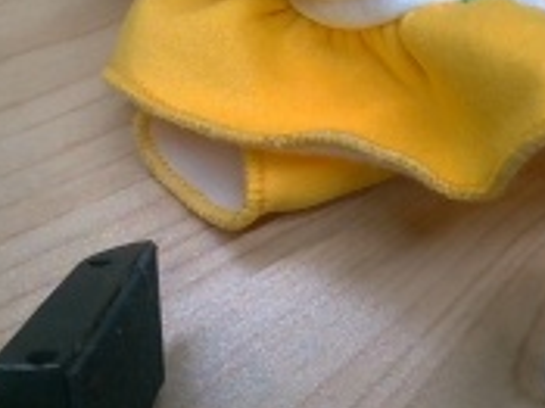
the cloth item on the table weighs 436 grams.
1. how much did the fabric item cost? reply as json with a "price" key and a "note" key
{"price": null, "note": "can't tell the price from a photo"}
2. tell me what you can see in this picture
a piece of yellow fabric with stitched edges and a bit of white lies on a light wooden surface, with a dark gripper finger at the lower left.
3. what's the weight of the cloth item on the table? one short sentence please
it weighs 436 grams.
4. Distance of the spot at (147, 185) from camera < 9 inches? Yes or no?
yes
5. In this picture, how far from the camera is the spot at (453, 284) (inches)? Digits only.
4.5
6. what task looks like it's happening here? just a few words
maybe handling or folding cloth
